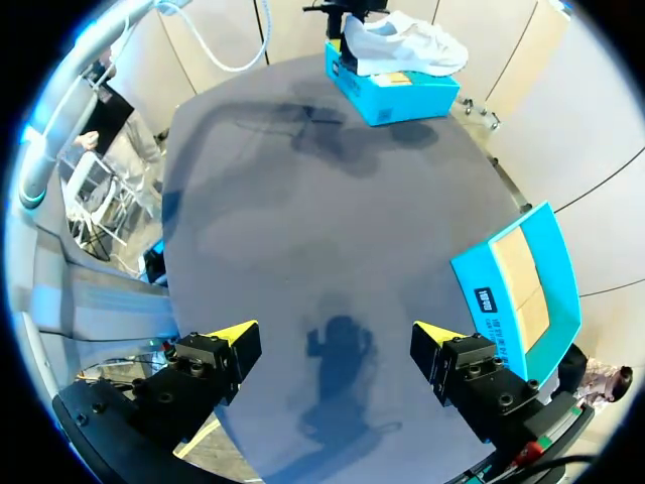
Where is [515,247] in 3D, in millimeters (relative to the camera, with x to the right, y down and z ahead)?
(483, -1, 424)

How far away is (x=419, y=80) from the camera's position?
545 mm

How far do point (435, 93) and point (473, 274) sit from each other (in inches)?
19.51

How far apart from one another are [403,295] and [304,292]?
0.649ft

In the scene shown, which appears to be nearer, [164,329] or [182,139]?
[182,139]

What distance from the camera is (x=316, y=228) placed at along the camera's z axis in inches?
17.37

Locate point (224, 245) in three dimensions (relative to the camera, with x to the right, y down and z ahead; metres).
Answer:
(-0.253, -0.006, 0.430)

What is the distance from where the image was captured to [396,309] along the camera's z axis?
400 mm

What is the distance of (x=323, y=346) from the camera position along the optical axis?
1.249ft

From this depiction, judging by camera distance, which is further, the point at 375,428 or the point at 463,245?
the point at 463,245

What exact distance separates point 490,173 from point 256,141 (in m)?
0.69

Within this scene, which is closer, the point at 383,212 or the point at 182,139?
the point at 383,212

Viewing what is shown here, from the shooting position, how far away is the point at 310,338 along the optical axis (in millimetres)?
384

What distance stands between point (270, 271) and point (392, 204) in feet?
0.99

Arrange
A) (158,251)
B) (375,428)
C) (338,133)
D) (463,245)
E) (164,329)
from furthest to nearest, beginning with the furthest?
(158,251) → (164,329) → (338,133) → (463,245) → (375,428)

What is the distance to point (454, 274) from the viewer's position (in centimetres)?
41.8

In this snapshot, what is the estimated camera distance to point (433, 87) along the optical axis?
0.41 metres

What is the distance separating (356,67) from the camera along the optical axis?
0.879 ft

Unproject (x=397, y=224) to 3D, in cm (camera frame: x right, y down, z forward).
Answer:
(13.2, -5.1, 44.6)

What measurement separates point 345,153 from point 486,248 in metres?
0.39

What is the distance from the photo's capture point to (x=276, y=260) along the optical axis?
0.42 meters

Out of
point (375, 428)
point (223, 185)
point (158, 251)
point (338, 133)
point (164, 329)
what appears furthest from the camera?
point (158, 251)

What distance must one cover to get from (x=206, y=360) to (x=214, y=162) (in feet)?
1.94
